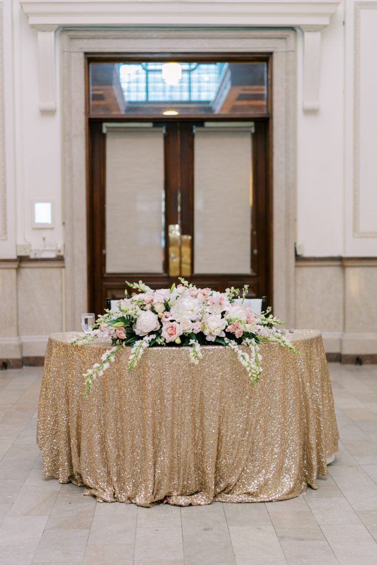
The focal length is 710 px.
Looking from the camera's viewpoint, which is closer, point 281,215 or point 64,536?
point 64,536

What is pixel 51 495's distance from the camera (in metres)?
3.67

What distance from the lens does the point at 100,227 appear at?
24.8ft

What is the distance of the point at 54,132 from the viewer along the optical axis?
7.23m

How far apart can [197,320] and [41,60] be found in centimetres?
453

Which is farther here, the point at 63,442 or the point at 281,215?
the point at 281,215

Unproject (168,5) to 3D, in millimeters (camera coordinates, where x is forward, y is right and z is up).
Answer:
(7000, -201, 2720)

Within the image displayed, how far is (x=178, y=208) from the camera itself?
24.9ft

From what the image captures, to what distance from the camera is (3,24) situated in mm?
7090

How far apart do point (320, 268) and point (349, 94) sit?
1.80 m

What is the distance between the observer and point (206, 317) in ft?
11.5

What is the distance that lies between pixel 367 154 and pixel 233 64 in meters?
1.67

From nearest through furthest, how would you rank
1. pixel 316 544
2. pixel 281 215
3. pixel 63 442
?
pixel 316 544
pixel 63 442
pixel 281 215

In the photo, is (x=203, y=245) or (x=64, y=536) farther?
(x=203, y=245)

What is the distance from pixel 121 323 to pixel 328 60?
4.83 metres

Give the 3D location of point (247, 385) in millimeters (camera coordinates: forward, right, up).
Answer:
(3568, 296, -518)

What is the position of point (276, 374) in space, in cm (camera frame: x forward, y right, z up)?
(362, 45, -47)

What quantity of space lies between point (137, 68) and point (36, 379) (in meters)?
3.32

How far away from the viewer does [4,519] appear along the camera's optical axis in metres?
3.37

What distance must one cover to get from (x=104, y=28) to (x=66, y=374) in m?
4.54

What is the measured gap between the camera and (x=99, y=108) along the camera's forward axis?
290 inches

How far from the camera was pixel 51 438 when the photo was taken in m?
3.86

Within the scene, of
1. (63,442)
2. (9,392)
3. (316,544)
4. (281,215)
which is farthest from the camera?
(281,215)
